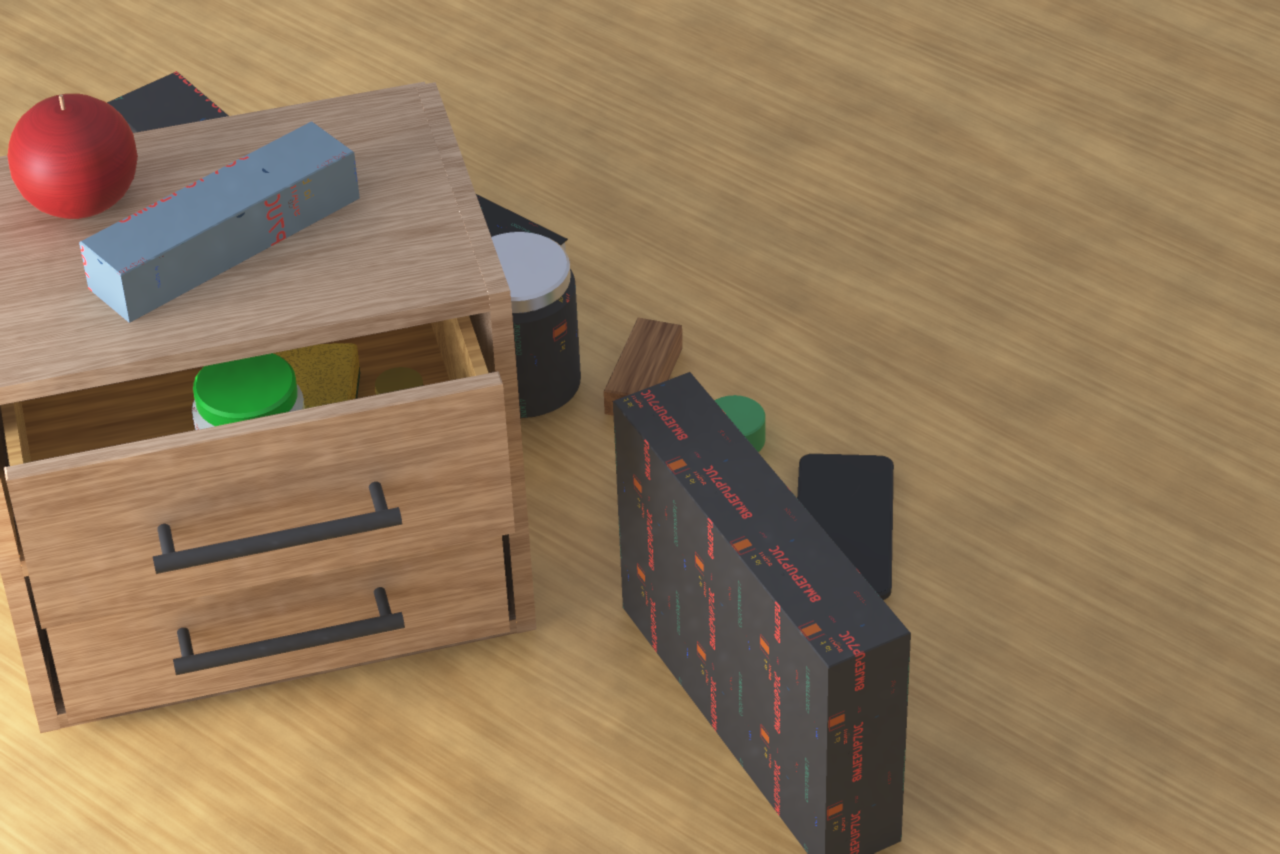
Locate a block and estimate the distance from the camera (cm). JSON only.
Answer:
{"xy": [644, 359], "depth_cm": 222.5}

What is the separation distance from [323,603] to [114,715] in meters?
0.167

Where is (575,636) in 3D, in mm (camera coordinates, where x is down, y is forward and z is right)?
(144, 2054, -44)

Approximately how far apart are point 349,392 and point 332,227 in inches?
4.72

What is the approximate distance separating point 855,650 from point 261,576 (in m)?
0.379

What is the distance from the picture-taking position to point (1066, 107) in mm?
2480

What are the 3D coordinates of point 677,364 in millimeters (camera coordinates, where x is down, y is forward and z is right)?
(-47, 2258, 28)

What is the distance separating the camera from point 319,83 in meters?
2.536

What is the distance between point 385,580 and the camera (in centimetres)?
197.5

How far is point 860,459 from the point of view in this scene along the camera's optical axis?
7.098 ft

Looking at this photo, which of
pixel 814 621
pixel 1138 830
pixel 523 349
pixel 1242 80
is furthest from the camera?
pixel 1242 80

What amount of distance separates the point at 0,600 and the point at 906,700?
2.197 feet

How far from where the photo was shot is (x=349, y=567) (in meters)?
1.959

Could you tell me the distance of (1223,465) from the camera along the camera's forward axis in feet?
7.085

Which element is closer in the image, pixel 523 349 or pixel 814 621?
pixel 814 621

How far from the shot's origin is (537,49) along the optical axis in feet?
8.408

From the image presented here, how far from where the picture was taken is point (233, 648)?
6.362 feet

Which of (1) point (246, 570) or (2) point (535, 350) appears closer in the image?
(1) point (246, 570)
